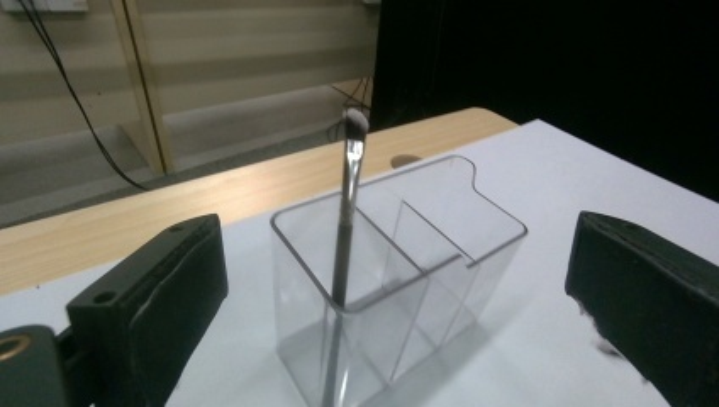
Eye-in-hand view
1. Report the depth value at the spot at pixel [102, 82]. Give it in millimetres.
1110
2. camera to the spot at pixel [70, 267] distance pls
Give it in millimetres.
270
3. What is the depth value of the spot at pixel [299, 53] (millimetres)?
1513
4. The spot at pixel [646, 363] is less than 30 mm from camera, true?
no
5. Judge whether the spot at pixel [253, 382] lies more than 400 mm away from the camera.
no
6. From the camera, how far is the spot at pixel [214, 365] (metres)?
0.205
